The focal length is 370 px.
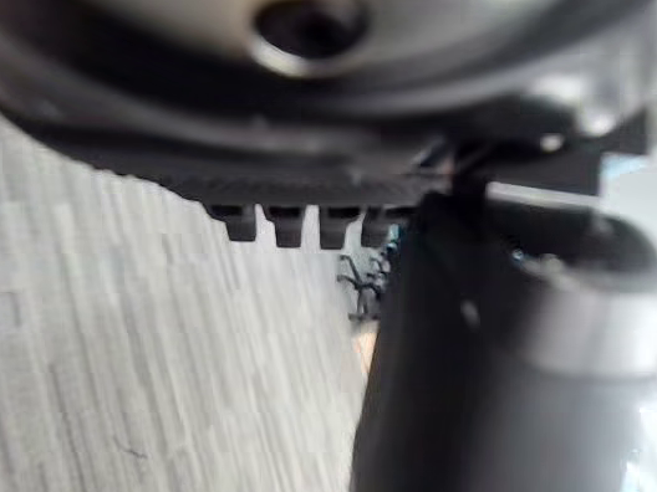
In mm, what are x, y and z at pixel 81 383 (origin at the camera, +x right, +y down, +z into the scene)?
(-502, 280, 730)

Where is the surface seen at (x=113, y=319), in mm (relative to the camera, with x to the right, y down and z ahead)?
(-504, 176, 849)

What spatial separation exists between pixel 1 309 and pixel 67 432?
0.26 meters

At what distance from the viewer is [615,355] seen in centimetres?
4.8

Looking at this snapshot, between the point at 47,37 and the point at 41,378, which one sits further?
the point at 41,378

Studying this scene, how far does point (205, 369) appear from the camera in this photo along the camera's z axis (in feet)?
3.61

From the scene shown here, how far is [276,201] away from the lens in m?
0.08

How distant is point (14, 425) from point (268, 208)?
77.9 centimetres

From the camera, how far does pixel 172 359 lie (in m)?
0.98

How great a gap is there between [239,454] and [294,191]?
1271mm

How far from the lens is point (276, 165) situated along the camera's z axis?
61 mm

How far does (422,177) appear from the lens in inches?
2.47

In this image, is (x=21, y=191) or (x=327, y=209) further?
(x=21, y=191)

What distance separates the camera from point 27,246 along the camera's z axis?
0.72 m

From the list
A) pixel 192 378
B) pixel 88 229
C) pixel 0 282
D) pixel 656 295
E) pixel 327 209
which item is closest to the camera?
pixel 656 295

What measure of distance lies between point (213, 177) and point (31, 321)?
0.83m

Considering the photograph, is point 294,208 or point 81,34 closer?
point 81,34

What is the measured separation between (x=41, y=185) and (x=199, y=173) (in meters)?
0.94

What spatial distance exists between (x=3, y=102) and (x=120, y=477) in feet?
3.07

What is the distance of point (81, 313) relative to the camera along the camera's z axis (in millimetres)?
780

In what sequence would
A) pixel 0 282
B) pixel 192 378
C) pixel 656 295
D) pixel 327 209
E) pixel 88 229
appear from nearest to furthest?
pixel 656 295, pixel 327 209, pixel 0 282, pixel 88 229, pixel 192 378

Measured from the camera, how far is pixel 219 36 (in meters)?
0.05

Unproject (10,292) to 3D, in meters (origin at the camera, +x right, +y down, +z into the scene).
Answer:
(-0.585, 0.086, 0.660)
